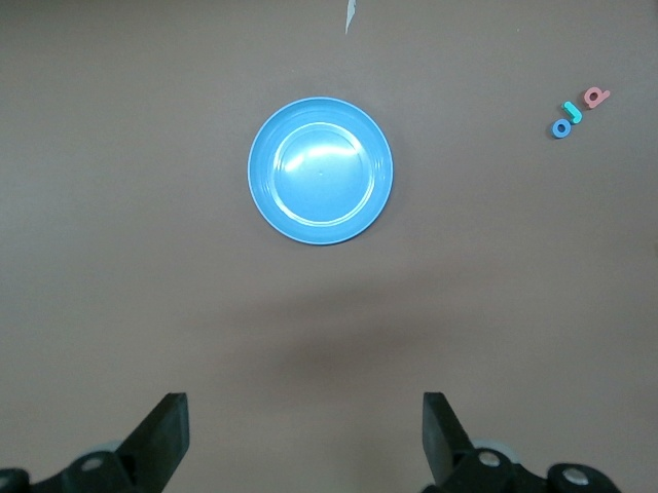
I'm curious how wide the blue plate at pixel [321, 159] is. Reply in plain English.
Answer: The blue plate at pixel [321, 159] is approximately 19.7cm in width.
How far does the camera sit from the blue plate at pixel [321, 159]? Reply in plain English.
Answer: The distance between the camera and the blue plate at pixel [321, 159] comes out to 55.5cm.
